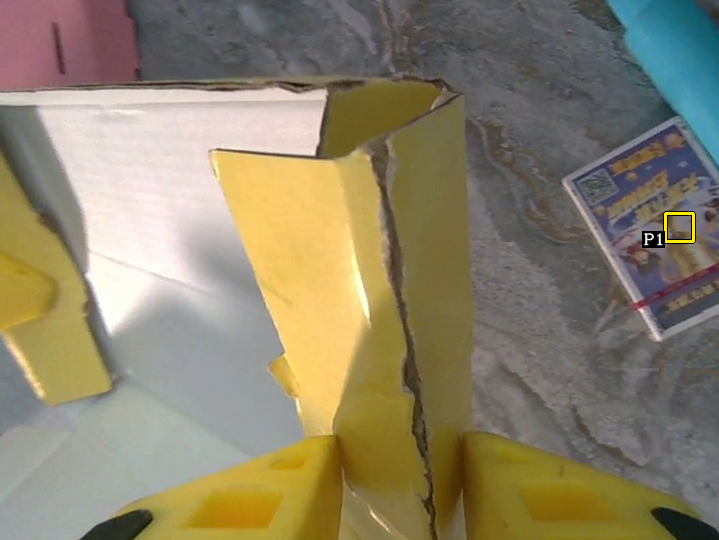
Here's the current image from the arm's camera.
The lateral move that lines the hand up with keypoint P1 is 128 millimetres right.
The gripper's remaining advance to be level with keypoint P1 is 140 millimetres.
